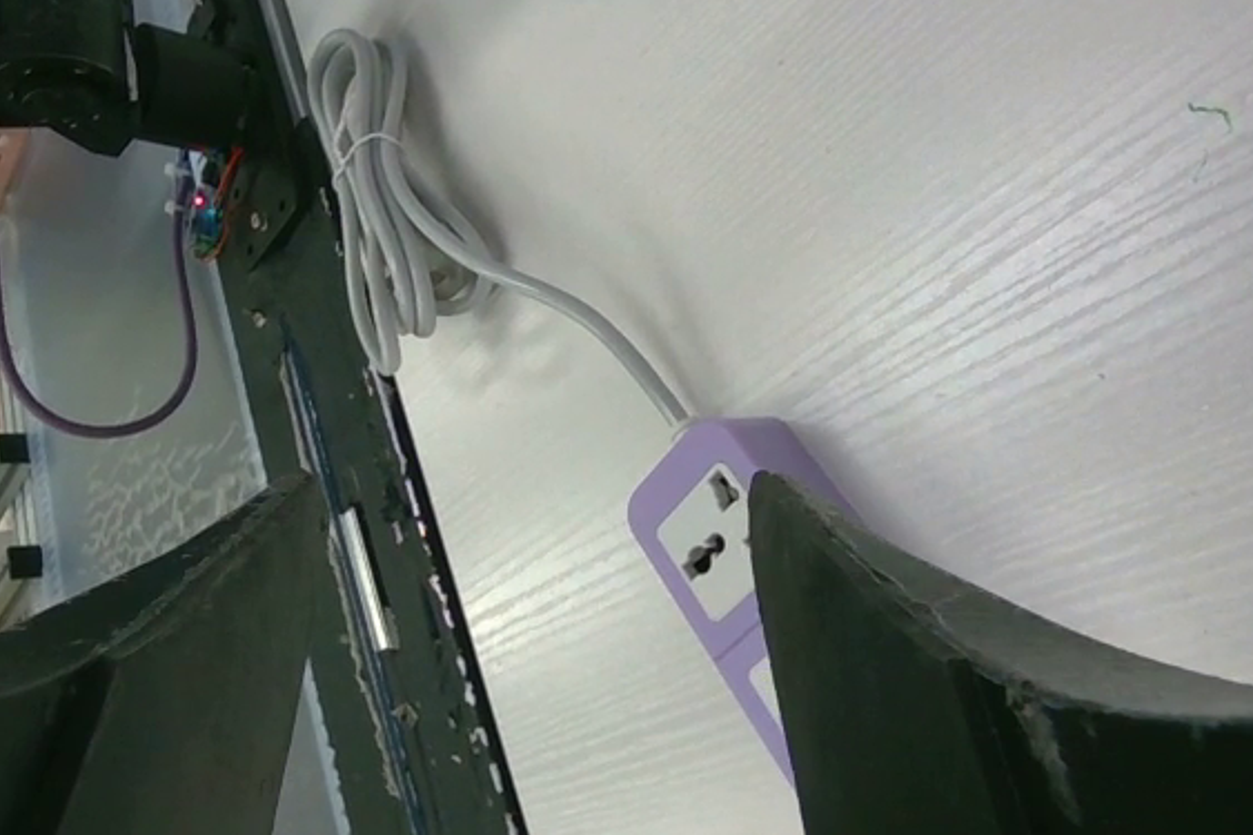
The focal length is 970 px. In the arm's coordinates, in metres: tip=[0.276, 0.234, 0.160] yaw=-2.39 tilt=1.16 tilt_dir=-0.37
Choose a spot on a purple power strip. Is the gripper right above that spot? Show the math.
Purple power strip: pixel (688, 511)
Spot straight below the gripper: (944, 478)
Gap right in the picture ≈ -0.063 m
Gap up in the picture ≈ -0.011 m
Picture right, in the arm's axes = (cos(yaw), sin(yaw)) = (cos(-2.39), sin(-2.39)) = (-0.731, -0.683)
Picture up, in the arm's axes = (-sin(yaw), cos(yaw)) = (0.683, -0.731)
Move = gap right × picture right + gap up × picture up = -0.063 × (-0.731, -0.683) + (-0.011) × (0.683, -0.731) = (0.039, 0.051) m
New position = tip + move = (0.276, 0.234) + (0.039, 0.051) = (0.315, 0.285) m
Distance to move = √(0.039² + 0.051²) = 0.064 m
Lined up (within 0.02 m)? 0.064 ≥ 0.02, so no
